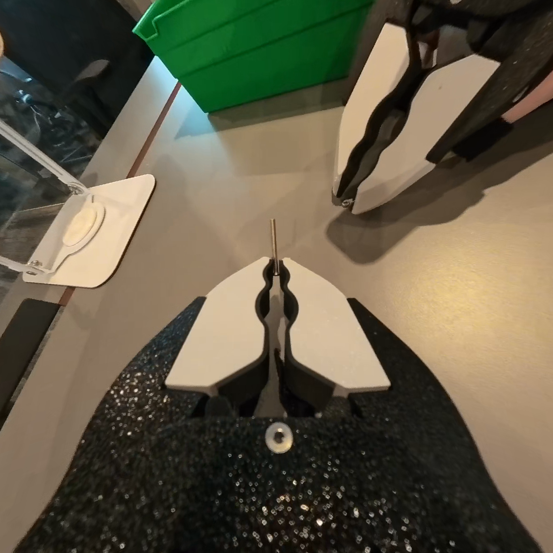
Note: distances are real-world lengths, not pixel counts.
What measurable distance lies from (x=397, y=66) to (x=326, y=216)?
0.092m

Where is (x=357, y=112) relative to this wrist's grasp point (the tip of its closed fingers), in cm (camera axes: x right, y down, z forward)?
(5.2, -9.6, 0.4)

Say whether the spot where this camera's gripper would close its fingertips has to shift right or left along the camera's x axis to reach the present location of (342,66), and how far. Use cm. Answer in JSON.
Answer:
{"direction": "right", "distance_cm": 6.6}

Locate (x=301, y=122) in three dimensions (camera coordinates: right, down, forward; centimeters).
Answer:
(2.7, -16.2, 24.4)

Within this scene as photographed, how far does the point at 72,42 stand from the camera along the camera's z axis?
794 millimetres

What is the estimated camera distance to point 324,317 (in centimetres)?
8.6

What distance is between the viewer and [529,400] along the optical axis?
4.08 inches

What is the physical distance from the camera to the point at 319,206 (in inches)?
7.56

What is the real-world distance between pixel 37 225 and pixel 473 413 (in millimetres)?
3298

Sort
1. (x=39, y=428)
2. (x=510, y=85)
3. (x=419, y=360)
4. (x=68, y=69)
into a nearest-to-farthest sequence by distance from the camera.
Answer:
(x=419, y=360) → (x=510, y=85) → (x=39, y=428) → (x=68, y=69)

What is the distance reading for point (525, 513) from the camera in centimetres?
9.2

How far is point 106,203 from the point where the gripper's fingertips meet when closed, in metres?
0.329

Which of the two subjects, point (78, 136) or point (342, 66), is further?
point (78, 136)

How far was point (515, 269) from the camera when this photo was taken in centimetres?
12.4

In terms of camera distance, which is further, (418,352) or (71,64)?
(71,64)

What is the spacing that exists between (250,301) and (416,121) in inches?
5.12

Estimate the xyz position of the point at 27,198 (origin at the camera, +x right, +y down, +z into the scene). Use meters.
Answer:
(-2.852, -0.893, 2.661)

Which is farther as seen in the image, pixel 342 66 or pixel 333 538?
pixel 342 66

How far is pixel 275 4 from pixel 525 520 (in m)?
0.361

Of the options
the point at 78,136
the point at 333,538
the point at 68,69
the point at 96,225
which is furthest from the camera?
the point at 78,136

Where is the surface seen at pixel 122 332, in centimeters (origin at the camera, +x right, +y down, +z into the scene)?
(-14.9, 5.4, 22.4)

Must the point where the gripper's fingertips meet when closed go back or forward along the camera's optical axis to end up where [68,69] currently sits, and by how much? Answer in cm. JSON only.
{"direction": "forward", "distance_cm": 63.9}

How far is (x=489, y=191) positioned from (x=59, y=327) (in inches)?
16.37

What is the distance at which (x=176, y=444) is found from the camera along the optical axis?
48 mm

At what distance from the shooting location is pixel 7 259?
273 millimetres

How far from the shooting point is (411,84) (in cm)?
13.5

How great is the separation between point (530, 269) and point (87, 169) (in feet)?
2.002
